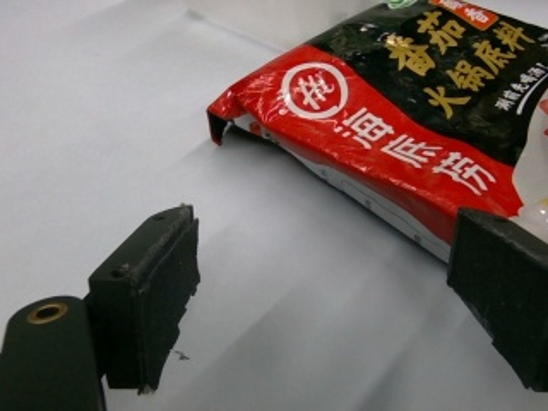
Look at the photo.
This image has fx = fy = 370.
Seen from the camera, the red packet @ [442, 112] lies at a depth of 14.7 centimetres.
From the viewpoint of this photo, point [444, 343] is 11.3 centimetres away.
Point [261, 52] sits 23.3 centimetres from the camera.
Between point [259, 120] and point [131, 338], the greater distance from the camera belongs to point [259, 120].
